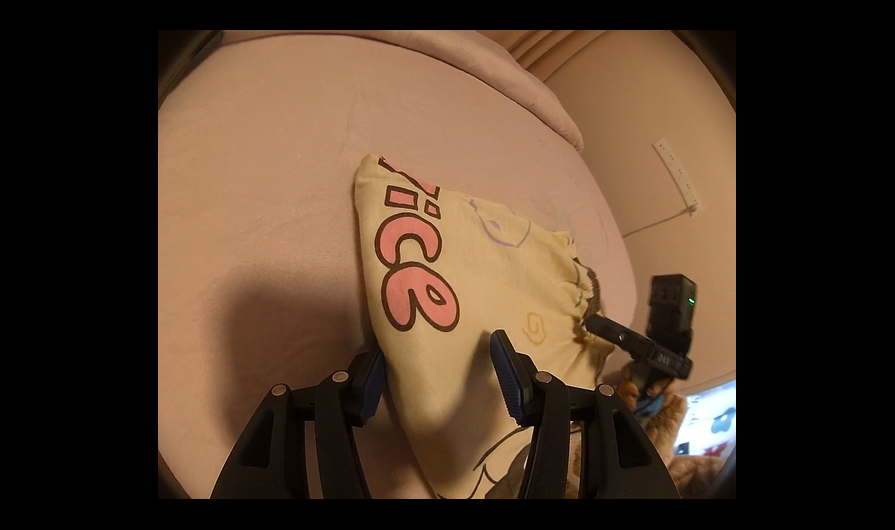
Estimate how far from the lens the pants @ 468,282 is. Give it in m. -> The range from the camera to the pants @ 468,282 is 0.133m.
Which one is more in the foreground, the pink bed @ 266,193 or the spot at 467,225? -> Between the spot at 467,225 and the pink bed @ 266,193, the nearer to the camera turns out to be the pink bed @ 266,193.
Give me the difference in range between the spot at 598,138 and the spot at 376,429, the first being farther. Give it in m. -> The spot at 598,138 is farther from the camera than the spot at 376,429 by 0.718m.
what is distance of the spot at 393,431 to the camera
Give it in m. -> Judging by eye, the spot at 393,431 is 0.088m from the camera.
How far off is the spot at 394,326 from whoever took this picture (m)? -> Along the camera's viewing axis, the spot at 394,326 is 0.096m out.
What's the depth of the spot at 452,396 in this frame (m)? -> Seen from the camera, the spot at 452,396 lies at a depth of 0.101m.
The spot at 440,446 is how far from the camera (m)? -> The depth of the spot at 440,446 is 0.089m.
